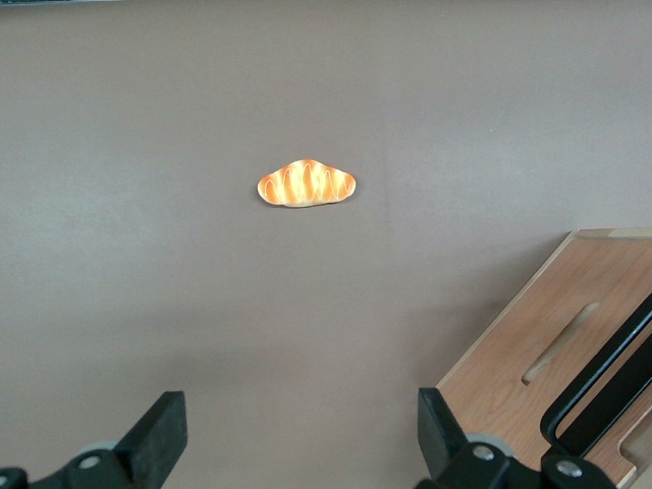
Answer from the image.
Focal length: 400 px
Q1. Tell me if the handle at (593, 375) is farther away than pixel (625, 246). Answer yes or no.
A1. no

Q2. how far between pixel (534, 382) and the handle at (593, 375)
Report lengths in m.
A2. approximately 0.082 m

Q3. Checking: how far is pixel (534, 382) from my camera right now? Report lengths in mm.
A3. approximately 413 mm

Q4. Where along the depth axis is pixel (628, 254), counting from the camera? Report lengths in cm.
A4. approximately 43.7 cm

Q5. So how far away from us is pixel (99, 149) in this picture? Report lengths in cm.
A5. approximately 56.1 cm

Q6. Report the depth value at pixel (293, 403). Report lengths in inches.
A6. approximately 22.8 in

